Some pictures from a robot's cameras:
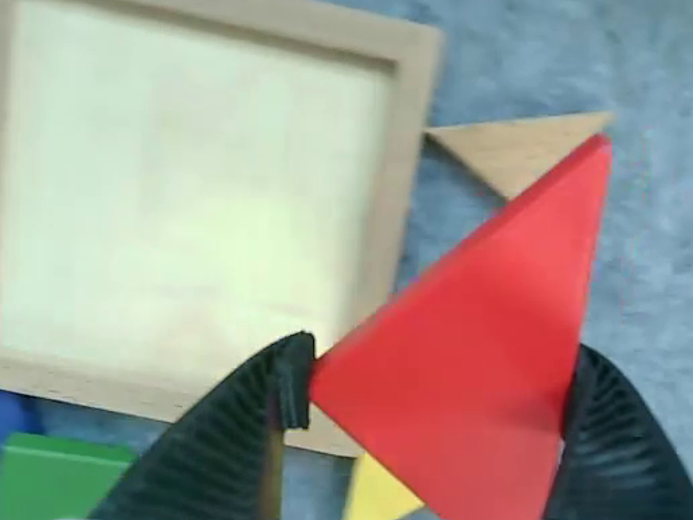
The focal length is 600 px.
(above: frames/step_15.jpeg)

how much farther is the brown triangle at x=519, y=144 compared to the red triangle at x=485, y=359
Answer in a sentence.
Behind the red triangle at x=485, y=359, at a greater camera distance, sits the brown triangle at x=519, y=144, by 1.9 inches.
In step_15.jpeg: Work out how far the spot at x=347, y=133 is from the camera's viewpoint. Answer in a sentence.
The distance between the lens and the spot at x=347, y=133 is 6.4 inches.
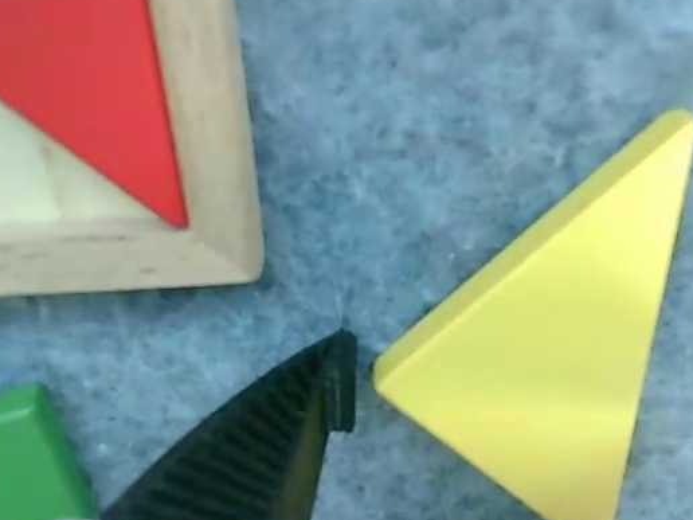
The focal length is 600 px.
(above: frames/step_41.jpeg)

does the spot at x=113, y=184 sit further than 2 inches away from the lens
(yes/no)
Yes.
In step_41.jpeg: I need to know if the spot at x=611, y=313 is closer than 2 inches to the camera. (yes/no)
No.
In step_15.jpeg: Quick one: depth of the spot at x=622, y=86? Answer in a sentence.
The camera sees the spot at x=622, y=86 at a depth of 6.0 inches.
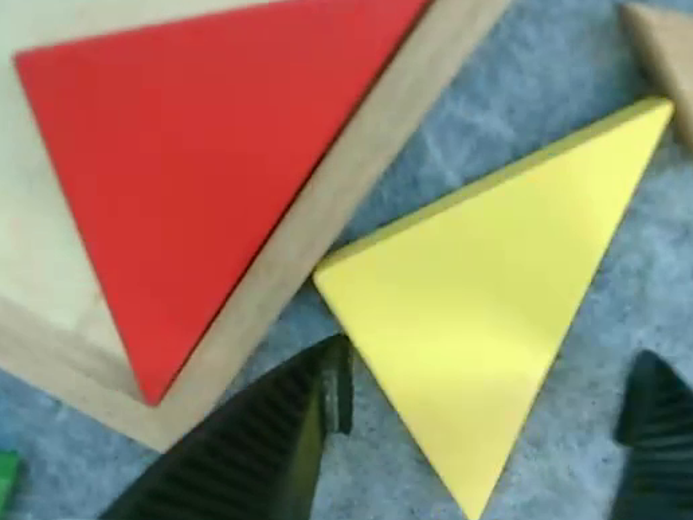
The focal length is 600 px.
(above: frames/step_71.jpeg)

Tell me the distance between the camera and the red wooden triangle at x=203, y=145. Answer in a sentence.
The red wooden triangle at x=203, y=145 lies at roughly 4.1 inches from the camera.
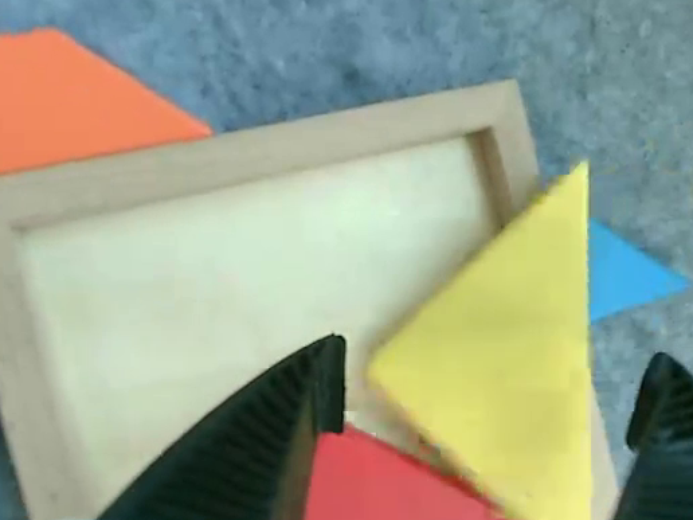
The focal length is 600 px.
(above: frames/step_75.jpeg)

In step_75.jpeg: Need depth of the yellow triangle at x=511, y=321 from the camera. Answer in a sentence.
The photo places the yellow triangle at x=511, y=321 at a depth of 5.2 inches.
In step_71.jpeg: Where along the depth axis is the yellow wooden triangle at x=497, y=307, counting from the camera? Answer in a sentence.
Judging by eye, the yellow wooden triangle at x=497, y=307 is 4.2 inches from the camera.
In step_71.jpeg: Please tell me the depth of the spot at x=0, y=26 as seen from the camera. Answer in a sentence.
The camera is separated from the spot at x=0, y=26 by 4.1 inches.
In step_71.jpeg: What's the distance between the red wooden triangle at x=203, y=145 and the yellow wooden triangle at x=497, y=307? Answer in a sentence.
The yellow wooden triangle at x=497, y=307 lies at a distance from the red wooden triangle at x=203, y=145 of about 2.3 inches.
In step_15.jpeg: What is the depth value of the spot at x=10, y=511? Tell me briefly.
The depth of the spot at x=10, y=511 is 7.3 inches.
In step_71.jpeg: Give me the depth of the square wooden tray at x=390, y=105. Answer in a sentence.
Judging by eye, the square wooden tray at x=390, y=105 is 3.9 inches from the camera.
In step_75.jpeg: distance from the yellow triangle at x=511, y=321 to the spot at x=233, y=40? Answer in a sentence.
The yellow triangle at x=511, y=321 and the spot at x=233, y=40 are 3.4 inches apart.
